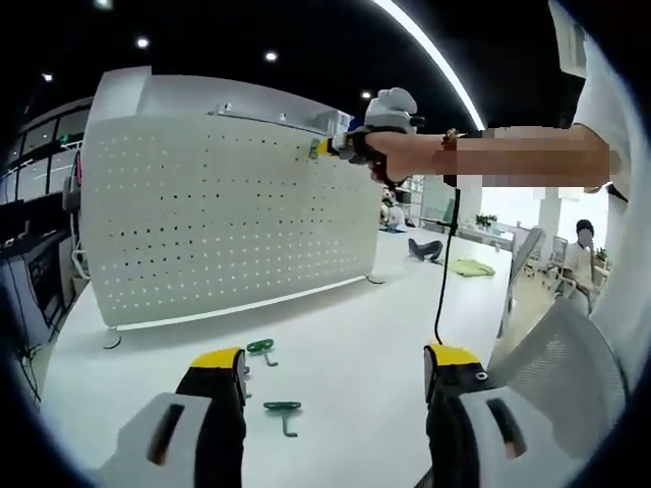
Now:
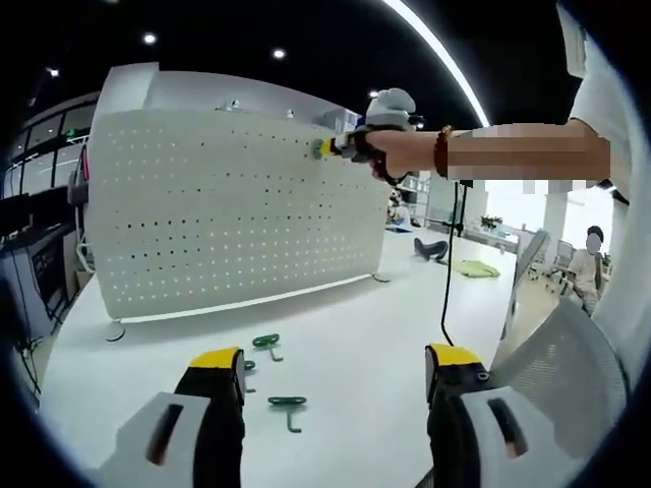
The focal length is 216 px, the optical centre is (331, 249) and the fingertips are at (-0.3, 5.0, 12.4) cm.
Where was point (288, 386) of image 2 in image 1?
[283, 391]
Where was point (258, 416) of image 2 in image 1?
[256, 419]
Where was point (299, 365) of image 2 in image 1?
[294, 370]
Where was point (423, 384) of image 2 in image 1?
[421, 385]
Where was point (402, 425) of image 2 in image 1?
[399, 428]
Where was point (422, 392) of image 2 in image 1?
[421, 393]
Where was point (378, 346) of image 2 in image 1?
[373, 349]
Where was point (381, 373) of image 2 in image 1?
[377, 376]
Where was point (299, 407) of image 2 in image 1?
[295, 411]
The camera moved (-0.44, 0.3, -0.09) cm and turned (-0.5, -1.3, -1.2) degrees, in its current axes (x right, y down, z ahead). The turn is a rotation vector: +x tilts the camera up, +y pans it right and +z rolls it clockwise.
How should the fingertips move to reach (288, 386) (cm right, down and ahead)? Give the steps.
Match in image 1: (283, 391)
Lens distortion: too large to triangulate
Depth ≈ 23.4 cm
Right of the camera ≈ -5.6 cm
Down from the camera ≈ 17.8 cm
Offset = (right, down, depth) - fingertips = (-5.6, 17.8, 23.4) - (-0.3, 5.0, 12.4) = (-5.3, 12.8, 11.0) cm
Between the fingers? no
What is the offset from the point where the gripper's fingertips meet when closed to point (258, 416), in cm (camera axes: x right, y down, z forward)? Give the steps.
Match in image 1: (256, 419)
Lens distortion: too large to triangulate
Depth ≈ 17.9 cm
Right of the camera ≈ -8.2 cm
Down from the camera ≈ 18.9 cm
Offset = (right, down, depth) - fingertips = (-8.2, 18.9, 17.9) - (-0.3, 5.0, 12.4) = (-7.9, 13.9, 5.5) cm
Between the fingers? no
